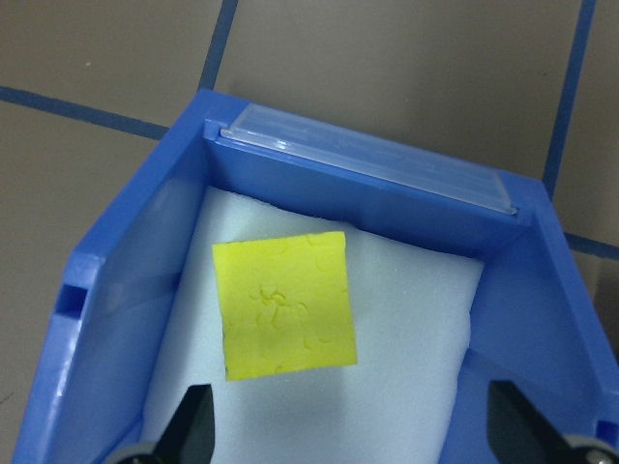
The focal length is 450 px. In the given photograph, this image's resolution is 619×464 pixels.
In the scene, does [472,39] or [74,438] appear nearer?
[74,438]

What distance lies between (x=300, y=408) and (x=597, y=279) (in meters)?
0.21

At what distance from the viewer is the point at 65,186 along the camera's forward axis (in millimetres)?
287

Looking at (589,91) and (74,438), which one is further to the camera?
(589,91)

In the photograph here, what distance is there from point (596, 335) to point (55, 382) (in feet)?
0.65

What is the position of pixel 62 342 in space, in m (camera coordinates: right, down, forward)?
(-0.085, 0.038, 0.152)

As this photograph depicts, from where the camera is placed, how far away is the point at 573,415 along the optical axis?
0.548 feet

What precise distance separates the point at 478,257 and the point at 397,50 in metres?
0.15

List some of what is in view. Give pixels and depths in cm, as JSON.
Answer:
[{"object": "yellow block", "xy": [284, 304], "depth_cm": 20.2}, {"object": "white foam liner", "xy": [407, 318], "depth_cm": 25.9}]

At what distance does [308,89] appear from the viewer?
0.967ft

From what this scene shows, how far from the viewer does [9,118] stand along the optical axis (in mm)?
287

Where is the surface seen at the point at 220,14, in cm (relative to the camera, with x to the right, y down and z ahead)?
(-6.1, -14.3, 29.3)

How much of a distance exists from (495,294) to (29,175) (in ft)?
0.96

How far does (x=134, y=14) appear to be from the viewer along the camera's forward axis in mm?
292

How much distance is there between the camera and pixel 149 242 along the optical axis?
19.5cm

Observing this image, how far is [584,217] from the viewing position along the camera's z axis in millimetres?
305

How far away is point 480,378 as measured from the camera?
9.30 inches

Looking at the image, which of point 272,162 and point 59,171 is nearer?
point 272,162
